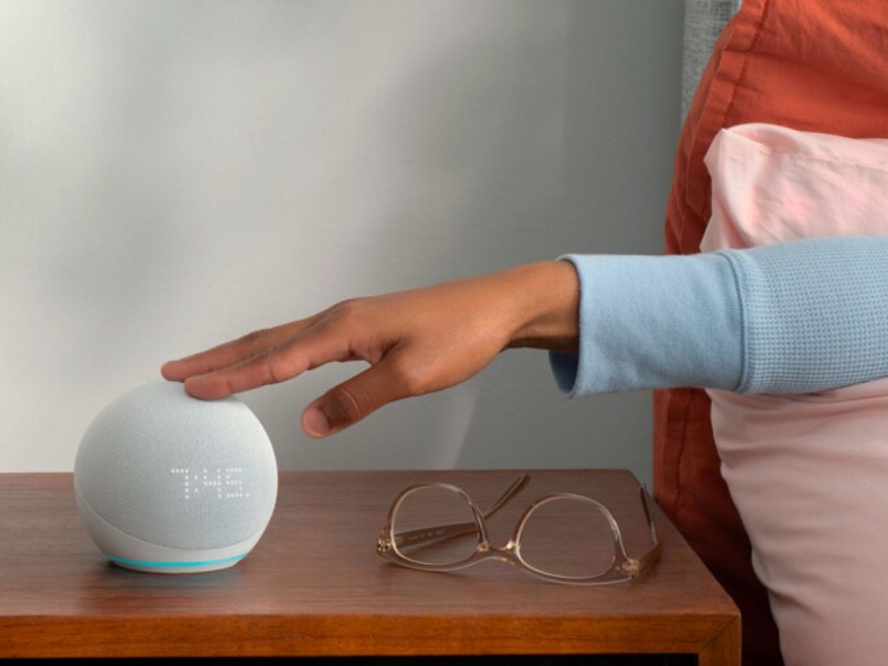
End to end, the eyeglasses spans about 13 centimeters.
